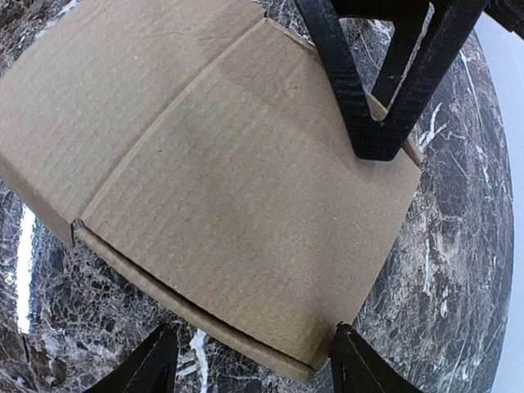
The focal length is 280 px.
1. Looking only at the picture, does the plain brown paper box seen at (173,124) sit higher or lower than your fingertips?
higher
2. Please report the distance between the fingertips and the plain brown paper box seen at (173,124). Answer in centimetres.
7.9
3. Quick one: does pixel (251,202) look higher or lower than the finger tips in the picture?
higher
